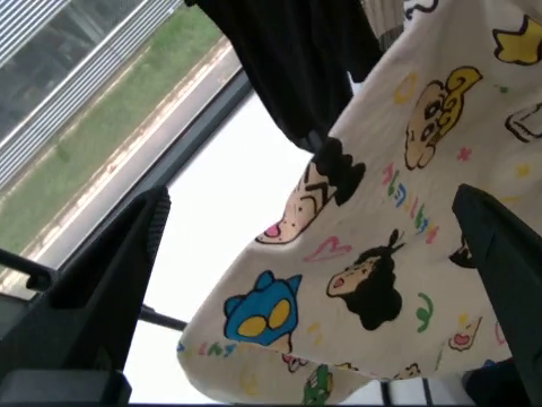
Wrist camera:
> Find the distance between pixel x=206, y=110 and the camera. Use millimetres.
roughly 1355 millimetres
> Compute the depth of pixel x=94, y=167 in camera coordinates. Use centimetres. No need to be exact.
roughly 121 centimetres
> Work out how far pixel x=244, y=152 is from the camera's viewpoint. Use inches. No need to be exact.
roughly 49 inches
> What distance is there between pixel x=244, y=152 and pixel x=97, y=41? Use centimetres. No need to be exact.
roughly 55 centimetres
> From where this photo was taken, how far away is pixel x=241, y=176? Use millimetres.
roughly 1219 millimetres
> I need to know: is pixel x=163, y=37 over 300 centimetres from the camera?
no
